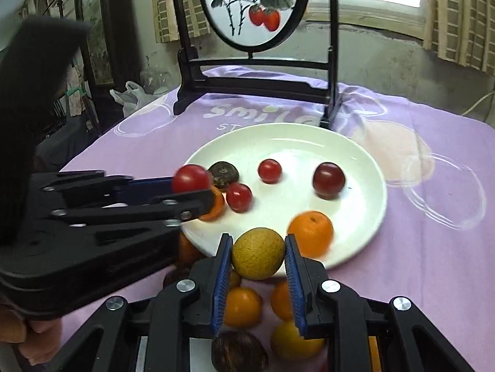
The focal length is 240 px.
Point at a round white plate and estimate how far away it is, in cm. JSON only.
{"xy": [299, 148], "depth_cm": 35.4}
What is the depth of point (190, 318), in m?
0.062
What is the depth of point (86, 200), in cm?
12.5
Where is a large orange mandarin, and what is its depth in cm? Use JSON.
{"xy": [312, 228], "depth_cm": 20.8}
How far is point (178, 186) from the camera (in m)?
0.161
